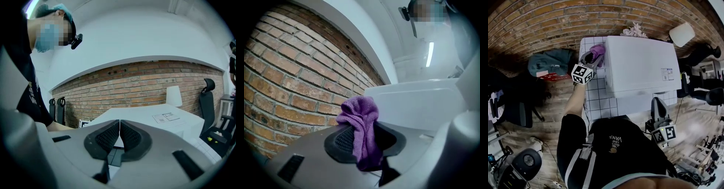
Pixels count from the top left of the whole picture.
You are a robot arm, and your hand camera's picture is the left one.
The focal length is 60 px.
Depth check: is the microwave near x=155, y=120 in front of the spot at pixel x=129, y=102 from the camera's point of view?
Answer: Yes.
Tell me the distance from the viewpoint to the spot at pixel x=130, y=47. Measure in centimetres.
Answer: About 44.5 centimetres.
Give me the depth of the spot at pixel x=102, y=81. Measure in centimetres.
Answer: I'd say 67.6 centimetres.
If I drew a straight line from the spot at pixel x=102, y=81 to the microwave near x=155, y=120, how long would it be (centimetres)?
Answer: About 65.3 centimetres.
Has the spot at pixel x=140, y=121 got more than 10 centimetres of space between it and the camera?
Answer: Yes.
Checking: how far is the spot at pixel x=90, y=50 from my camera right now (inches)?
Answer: 22.2 inches from the camera.
